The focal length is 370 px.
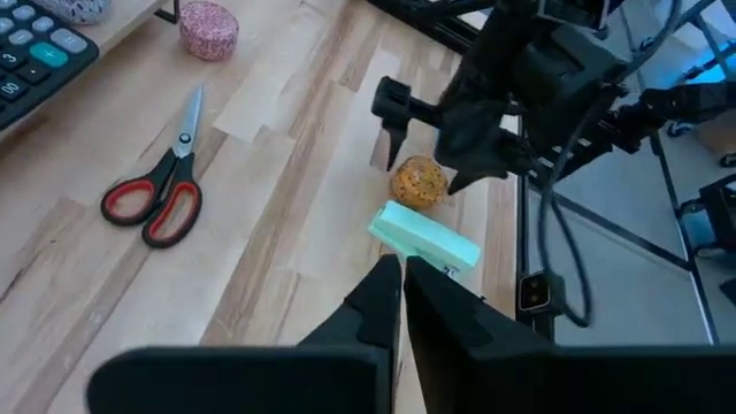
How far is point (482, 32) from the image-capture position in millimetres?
321

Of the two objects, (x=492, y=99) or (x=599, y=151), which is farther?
(x=599, y=151)

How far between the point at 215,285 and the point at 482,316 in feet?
1.08

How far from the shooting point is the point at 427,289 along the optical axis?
0.08 meters

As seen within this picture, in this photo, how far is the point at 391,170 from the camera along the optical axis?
50.6 cm

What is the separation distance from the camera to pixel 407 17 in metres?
0.68

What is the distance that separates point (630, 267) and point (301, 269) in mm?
2468

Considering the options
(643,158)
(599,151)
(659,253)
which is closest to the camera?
(599,151)

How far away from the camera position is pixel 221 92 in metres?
0.45

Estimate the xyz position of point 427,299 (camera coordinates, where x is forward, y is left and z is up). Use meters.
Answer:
(0.078, -0.012, -0.019)

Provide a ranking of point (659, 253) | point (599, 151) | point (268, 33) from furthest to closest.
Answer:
point (659, 253) → point (599, 151) → point (268, 33)

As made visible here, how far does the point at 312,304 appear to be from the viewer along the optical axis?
14.85 inches

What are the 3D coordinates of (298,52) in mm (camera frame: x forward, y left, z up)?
(540, 106, 231)

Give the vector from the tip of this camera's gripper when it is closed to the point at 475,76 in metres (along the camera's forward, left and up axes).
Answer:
(0.227, -0.085, 0.141)

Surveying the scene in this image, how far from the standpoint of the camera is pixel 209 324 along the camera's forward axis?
0.33 metres

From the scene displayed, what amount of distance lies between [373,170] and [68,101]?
335 millimetres

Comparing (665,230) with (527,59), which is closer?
(527,59)

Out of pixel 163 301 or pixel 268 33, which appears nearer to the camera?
pixel 163 301

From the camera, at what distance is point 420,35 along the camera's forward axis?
695 millimetres

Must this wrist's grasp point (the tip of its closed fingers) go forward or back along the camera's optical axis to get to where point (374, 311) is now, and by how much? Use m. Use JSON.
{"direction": "back", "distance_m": 0.040}

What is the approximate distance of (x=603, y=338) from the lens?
6.027 feet

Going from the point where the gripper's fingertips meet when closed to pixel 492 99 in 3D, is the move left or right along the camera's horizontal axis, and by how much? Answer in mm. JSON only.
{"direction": "right", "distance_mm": 100}

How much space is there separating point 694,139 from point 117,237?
4310 mm

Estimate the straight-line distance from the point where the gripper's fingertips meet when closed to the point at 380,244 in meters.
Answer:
0.34

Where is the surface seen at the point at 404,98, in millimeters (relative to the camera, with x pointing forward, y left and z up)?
(394, -35, 119)

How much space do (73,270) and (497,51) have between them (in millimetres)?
401

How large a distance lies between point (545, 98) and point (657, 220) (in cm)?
298.8
